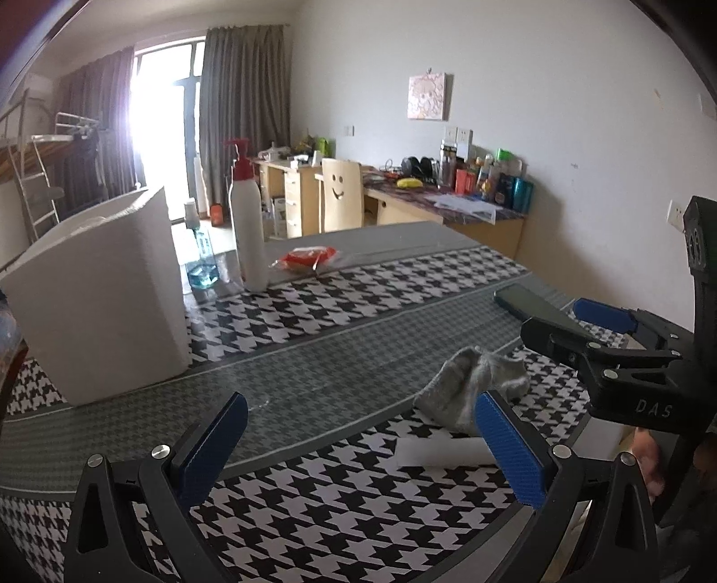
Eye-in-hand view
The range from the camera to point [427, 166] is 1160mm.
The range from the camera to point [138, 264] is 148mm.
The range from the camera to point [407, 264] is 426mm.
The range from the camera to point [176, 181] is 2629mm.
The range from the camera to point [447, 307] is 333mm.
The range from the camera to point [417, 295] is 351mm.
